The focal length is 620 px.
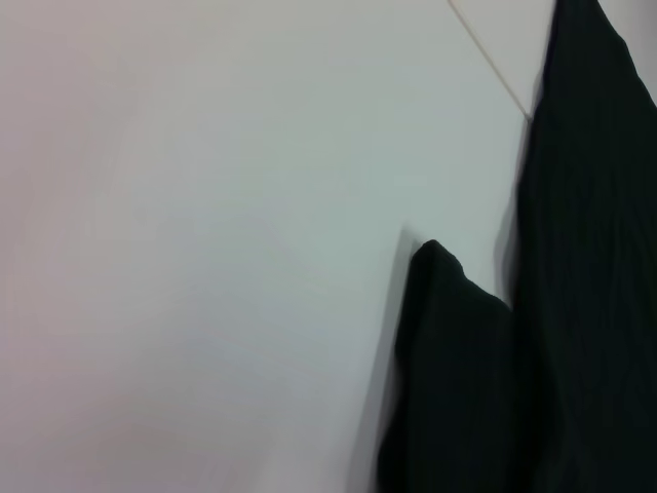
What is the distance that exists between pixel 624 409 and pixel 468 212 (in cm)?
15.9

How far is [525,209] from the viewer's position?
0.331m

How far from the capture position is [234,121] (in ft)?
0.640

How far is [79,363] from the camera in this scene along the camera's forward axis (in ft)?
0.454

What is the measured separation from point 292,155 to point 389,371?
0.266 ft

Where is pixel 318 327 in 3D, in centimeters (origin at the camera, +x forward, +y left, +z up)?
(19.6, 0.1, -2.4)

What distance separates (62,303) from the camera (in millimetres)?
139

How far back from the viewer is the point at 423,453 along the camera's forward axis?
212 mm

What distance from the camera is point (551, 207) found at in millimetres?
354

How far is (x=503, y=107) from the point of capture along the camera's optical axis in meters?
0.351

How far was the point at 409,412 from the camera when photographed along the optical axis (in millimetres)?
212

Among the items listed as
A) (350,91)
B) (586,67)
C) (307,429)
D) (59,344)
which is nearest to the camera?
(59,344)

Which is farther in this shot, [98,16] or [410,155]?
[410,155]

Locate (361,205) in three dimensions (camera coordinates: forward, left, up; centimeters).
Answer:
(23.1, -1.5, 1.6)

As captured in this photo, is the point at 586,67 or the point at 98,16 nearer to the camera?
the point at 98,16

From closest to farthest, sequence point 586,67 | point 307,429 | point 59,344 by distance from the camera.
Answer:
point 59,344, point 307,429, point 586,67

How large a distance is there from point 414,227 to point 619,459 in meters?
0.185

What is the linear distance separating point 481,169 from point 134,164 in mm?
196

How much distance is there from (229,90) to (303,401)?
98mm

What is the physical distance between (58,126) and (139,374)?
0.062 m

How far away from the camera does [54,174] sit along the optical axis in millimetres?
147

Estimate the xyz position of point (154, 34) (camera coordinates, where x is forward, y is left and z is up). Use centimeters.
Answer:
(18.1, 4.8, 6.2)

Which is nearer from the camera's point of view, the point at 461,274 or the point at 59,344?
the point at 59,344
